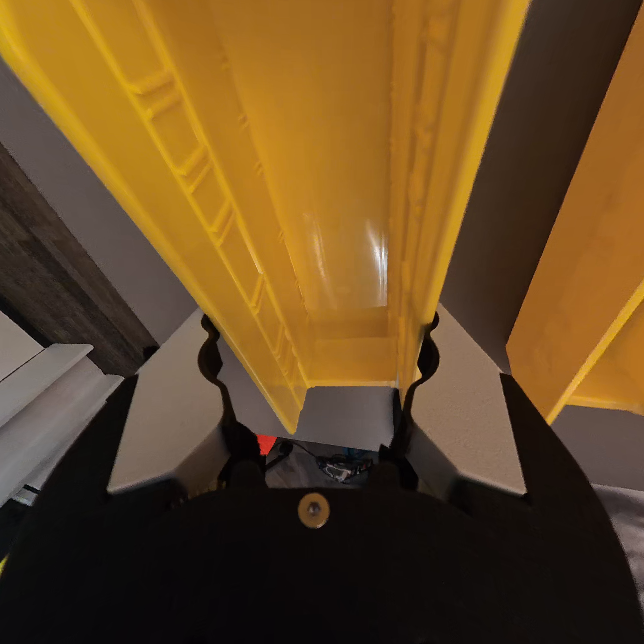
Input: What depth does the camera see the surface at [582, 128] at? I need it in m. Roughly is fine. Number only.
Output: 0.15
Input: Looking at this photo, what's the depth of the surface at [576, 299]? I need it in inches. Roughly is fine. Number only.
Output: 6
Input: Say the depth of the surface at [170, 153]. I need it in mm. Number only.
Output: 99
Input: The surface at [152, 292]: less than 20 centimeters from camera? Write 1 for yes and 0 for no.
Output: 0
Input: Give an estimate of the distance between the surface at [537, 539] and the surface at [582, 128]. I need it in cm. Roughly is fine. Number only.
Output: 21
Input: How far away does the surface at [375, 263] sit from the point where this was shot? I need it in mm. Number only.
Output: 209
